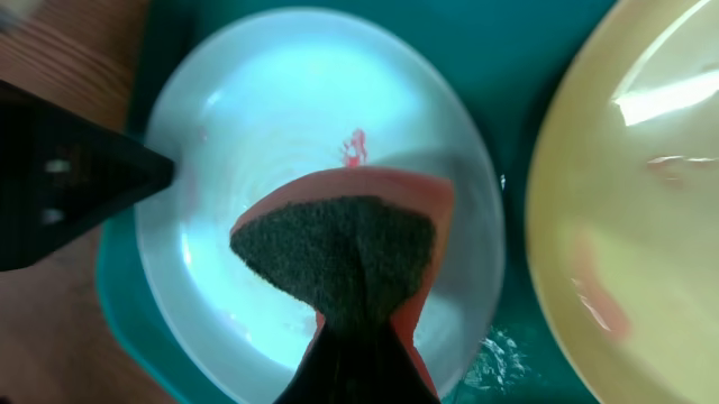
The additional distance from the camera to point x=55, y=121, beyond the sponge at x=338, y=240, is 1.7 inches.
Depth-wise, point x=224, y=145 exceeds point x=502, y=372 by 1.8 inches.
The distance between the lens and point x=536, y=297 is 5.5 inches.
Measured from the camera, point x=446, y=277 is 6.1 inches away.
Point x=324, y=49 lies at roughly 6.3 inches from the camera.
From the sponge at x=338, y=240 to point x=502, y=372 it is 4.2 inches.
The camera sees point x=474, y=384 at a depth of 6.0 inches.
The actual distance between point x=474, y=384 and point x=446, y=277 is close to 1.8 inches.
